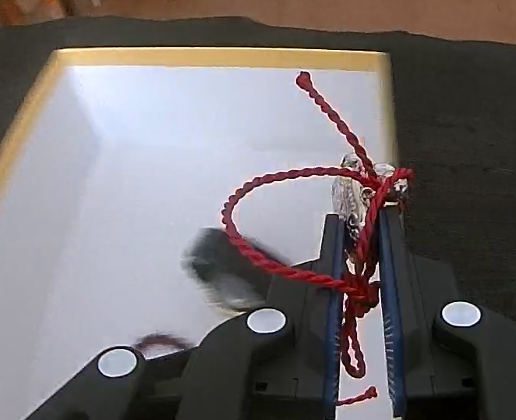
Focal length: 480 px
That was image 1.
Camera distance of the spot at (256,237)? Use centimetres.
roughly 35.1 centimeters
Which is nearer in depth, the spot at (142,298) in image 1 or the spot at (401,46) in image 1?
the spot at (142,298) in image 1
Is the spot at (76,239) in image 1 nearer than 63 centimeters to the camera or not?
yep
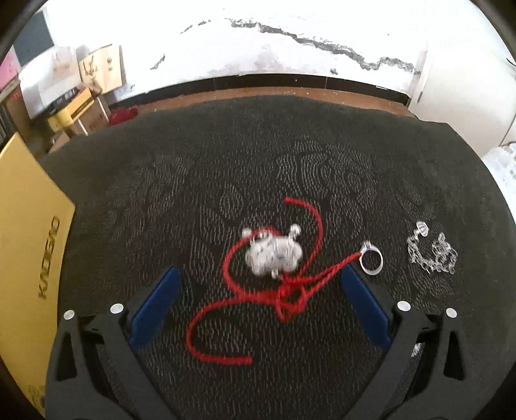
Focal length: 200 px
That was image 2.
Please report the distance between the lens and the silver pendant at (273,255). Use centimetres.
roughly 11.3 centimeters
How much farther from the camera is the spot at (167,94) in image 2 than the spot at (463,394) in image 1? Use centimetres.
108.3 centimeters
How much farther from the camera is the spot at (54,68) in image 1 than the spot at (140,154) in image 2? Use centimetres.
14.6 centimeters
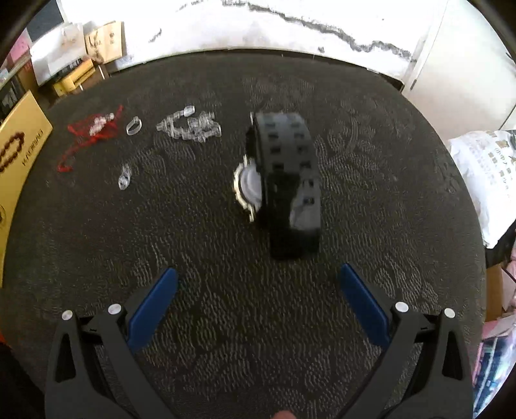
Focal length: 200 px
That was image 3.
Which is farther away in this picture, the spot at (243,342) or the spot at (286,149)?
the spot at (243,342)
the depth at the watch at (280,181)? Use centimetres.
roughly 7.3 centimeters
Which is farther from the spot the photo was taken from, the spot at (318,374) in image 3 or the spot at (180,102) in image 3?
the spot at (180,102) in image 3
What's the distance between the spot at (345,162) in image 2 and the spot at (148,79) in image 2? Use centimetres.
roughly 149.7 centimeters
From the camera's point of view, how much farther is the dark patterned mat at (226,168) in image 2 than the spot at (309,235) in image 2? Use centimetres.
roughly 3.3 centimeters
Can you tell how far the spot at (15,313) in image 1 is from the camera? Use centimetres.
roughly 29.6 centimeters
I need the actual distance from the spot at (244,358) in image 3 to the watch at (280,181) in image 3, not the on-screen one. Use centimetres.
roughly 10.0 centimeters
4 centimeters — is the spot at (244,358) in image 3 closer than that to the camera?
nope
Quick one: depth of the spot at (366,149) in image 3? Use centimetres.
roughly 16.3 centimeters
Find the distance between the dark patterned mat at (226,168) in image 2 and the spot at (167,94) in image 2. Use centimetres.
roughly 141.6 centimeters
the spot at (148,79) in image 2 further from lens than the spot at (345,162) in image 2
yep
